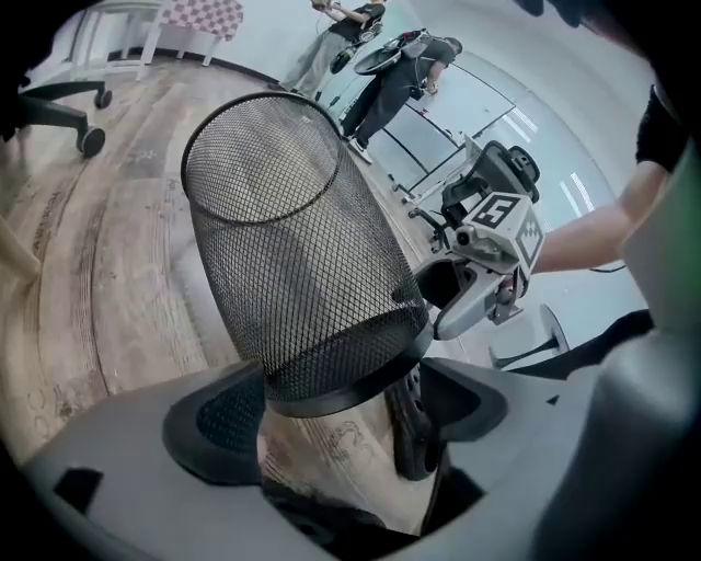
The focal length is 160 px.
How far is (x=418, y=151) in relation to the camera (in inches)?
58.51

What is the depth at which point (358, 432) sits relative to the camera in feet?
0.729

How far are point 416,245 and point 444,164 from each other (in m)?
1.212

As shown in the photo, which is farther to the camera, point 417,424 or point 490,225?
point 417,424

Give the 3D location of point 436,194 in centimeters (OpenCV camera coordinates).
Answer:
(97.0, -92.5, 151.0)

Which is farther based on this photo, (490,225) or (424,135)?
(424,135)

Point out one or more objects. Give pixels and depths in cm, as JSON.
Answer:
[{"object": "shoe", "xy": [410, 422], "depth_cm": 24.1}]

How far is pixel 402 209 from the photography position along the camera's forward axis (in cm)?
132.1

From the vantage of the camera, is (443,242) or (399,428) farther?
(443,242)

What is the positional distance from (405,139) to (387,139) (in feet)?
1.102

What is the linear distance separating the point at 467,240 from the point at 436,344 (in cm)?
51.3

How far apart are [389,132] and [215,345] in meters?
2.505

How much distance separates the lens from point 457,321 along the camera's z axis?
0.133m

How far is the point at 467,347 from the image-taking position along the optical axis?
0.803 m

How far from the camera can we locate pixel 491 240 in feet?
0.492

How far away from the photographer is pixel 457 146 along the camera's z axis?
1.211m

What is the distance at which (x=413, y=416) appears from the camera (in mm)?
242

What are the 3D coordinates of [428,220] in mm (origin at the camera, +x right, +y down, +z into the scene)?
(786, -570, 1409)
